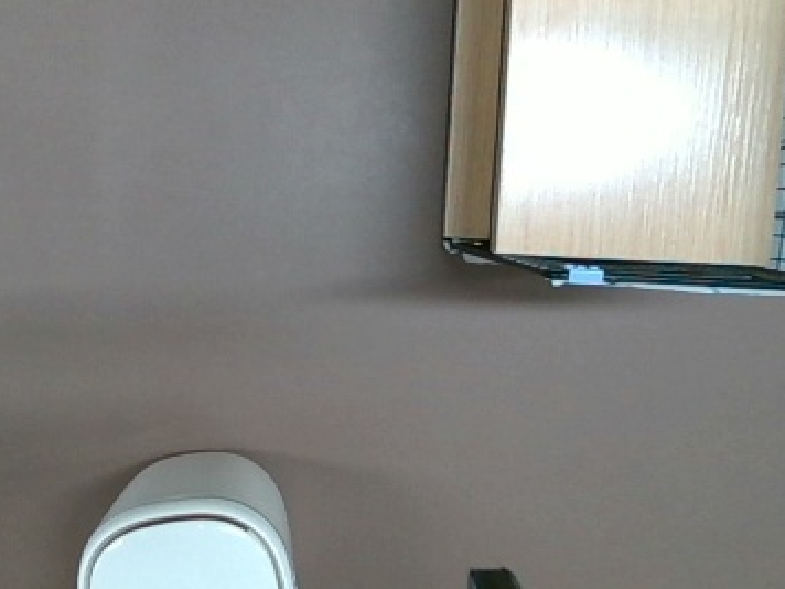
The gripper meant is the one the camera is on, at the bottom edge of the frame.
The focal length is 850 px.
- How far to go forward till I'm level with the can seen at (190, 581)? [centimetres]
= 34.3
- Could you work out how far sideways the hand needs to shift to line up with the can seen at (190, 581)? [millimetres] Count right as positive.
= -46
